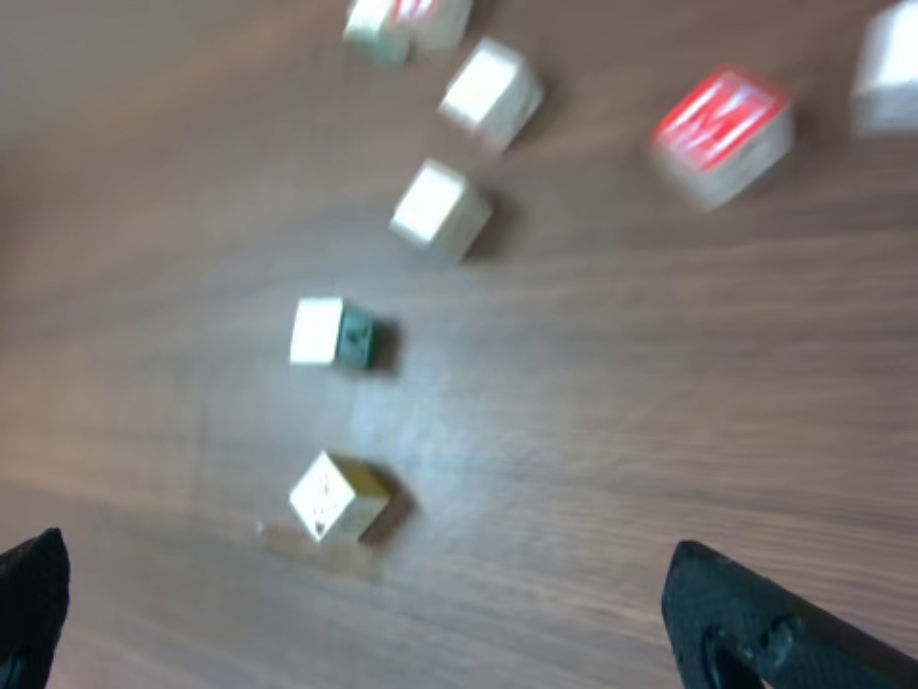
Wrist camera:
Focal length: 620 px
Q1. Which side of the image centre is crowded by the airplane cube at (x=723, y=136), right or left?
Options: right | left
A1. right

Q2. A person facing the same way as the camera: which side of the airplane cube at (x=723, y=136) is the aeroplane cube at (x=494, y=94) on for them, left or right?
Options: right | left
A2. left

